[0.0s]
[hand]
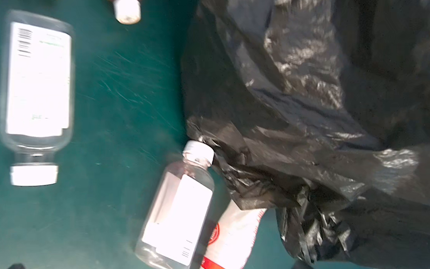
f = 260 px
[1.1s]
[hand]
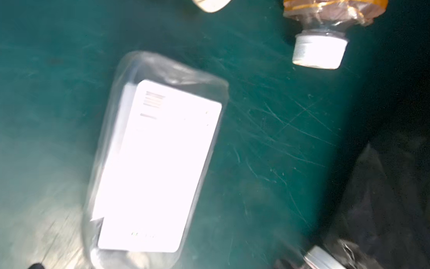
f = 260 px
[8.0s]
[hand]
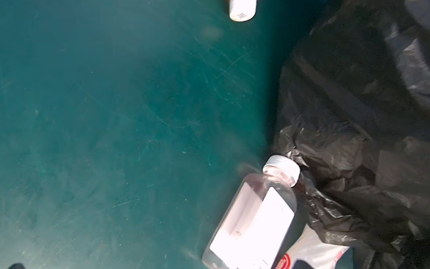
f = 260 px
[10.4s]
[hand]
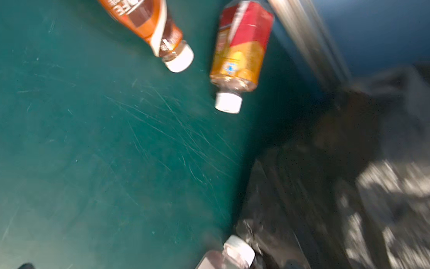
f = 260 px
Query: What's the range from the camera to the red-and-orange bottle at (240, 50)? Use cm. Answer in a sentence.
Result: It's 32.5 cm away.
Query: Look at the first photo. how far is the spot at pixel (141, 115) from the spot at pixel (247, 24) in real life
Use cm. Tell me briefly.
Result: Approximately 19.1 cm.
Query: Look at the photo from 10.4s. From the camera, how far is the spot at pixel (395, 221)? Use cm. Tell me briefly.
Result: 23.4 cm, roughly.
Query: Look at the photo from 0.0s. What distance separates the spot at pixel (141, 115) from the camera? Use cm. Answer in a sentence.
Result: It's about 33.6 cm away.
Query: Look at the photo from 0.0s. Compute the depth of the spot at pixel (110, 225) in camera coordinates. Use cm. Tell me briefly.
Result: 30.0 cm, roughly.
